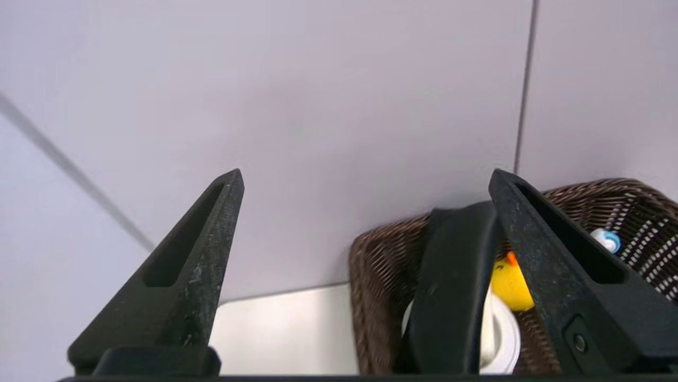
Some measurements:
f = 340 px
Length of the straight line joining pixel column 130, row 198 and pixel column 454, row 260?
A. 21.0 centimeters
B. 32.0 centimeters
Answer:
B.
Given 50 centimeters, is pixel column 508, row 263 nearer the camera than that?
A. Yes
B. No
Answer:
A.
farther from camera: pixel column 344, row 361 or pixel column 454, row 260?
A. pixel column 344, row 361
B. pixel column 454, row 260
Answer:
A.
